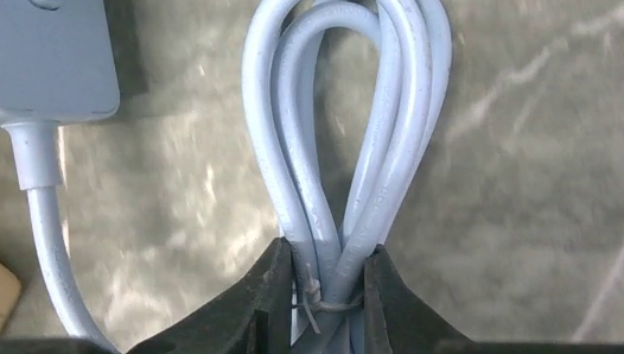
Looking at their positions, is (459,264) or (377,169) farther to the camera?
(459,264)

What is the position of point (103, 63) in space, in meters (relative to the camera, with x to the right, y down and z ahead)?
(-0.062, -0.034, 0.159)

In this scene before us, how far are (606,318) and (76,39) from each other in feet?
0.586

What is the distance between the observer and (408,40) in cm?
12.9

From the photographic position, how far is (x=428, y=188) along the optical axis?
0.159 meters

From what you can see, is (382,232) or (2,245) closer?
(382,232)

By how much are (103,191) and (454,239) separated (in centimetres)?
11.9

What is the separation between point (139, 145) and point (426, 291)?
107mm

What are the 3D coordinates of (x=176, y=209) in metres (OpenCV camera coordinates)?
(-0.045, 0.011, 0.177)

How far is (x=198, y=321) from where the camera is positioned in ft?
0.292

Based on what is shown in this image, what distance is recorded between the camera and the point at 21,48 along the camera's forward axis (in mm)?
137

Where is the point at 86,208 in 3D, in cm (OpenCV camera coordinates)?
(-7.8, 1.1, 18.4)

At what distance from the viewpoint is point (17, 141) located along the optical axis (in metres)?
0.143

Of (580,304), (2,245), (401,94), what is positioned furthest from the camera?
(2,245)

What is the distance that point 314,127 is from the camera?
0.165 meters

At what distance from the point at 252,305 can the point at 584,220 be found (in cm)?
11.0

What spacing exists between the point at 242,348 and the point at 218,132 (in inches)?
4.13

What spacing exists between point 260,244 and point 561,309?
0.099 m

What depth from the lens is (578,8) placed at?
0.145m

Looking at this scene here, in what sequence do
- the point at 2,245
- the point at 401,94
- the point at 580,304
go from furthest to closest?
the point at 2,245 → the point at 580,304 → the point at 401,94

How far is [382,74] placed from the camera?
0.450ft

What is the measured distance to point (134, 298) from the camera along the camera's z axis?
18.4cm

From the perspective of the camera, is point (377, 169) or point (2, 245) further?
point (2, 245)
